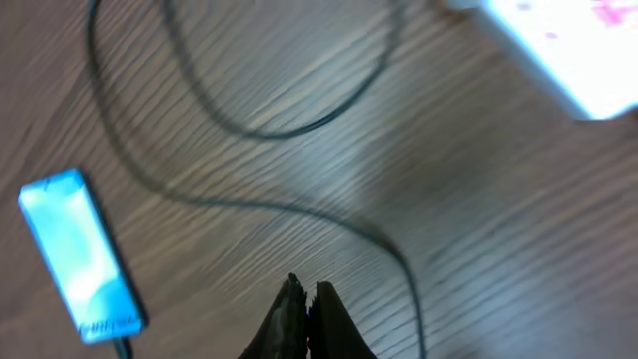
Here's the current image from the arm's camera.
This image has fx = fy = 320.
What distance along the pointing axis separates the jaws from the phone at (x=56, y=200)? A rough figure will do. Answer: around 18 centimetres
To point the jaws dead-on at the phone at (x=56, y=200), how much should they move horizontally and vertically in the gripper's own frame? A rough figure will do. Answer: 23 centimetres to the left / 6 centimetres down
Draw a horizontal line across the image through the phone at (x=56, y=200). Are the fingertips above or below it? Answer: below
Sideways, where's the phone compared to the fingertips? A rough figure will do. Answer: 23 centimetres to the left
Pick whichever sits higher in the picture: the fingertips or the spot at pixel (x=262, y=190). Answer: the spot at pixel (x=262, y=190)
